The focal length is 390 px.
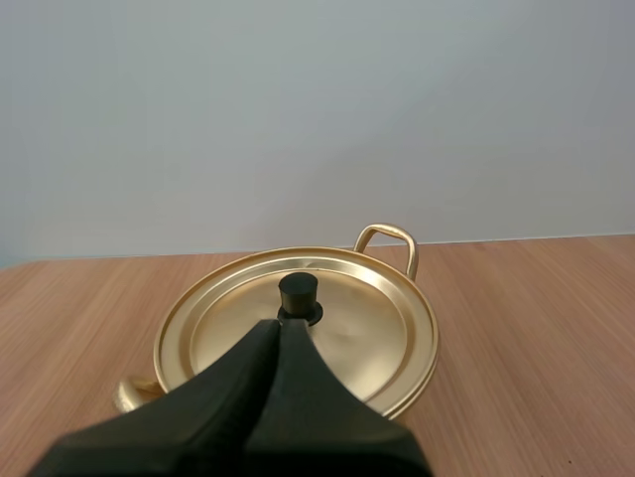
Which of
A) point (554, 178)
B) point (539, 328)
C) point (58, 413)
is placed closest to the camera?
point (58, 413)

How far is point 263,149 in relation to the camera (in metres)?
0.389

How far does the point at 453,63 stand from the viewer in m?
0.356

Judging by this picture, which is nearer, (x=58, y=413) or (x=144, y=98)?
(x=58, y=413)

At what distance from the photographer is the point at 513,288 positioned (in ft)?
1.225

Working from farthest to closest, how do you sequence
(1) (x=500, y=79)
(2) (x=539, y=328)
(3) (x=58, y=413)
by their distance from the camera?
(1) (x=500, y=79) → (2) (x=539, y=328) → (3) (x=58, y=413)

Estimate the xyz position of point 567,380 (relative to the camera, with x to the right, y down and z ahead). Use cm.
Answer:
(17.5, 10.3, 27.6)

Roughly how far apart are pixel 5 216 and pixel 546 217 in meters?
0.600

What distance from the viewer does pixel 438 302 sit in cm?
35.8

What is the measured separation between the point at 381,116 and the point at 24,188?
0.375 metres

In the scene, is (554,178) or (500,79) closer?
(500,79)

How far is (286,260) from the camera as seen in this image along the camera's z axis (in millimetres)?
297

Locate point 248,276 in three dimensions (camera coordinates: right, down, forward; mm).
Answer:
(-55, 28, 280)

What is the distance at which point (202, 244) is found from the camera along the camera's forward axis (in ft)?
1.442

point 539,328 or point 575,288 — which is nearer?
point 539,328

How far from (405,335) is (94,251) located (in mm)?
377

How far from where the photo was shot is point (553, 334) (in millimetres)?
317

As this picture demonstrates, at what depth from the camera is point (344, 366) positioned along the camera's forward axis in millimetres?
205

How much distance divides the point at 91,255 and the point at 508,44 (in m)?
0.488

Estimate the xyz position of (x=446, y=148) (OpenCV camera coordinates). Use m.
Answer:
(0.126, -0.092, 0.396)

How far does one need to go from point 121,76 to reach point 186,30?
74 mm

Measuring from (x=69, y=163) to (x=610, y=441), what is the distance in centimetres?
50.2

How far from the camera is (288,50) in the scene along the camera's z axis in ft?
1.129
